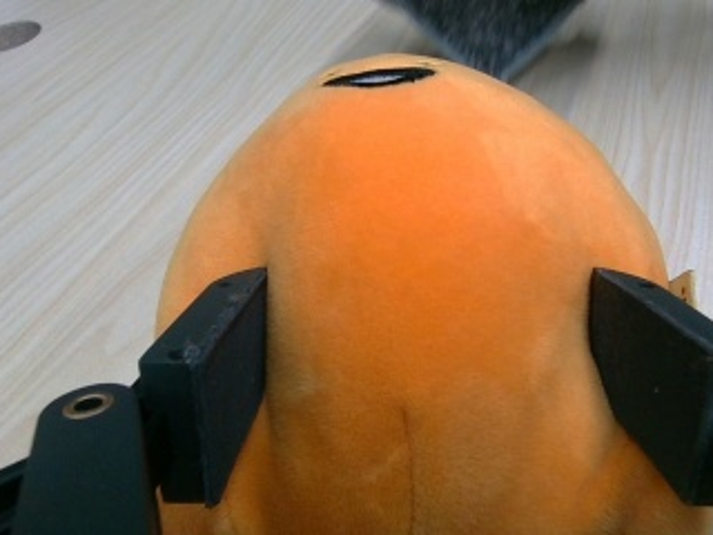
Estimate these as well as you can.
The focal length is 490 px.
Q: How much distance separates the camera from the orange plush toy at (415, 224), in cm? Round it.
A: 9 cm
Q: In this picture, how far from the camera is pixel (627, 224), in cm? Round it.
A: 10 cm
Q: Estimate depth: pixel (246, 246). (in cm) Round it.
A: 9 cm
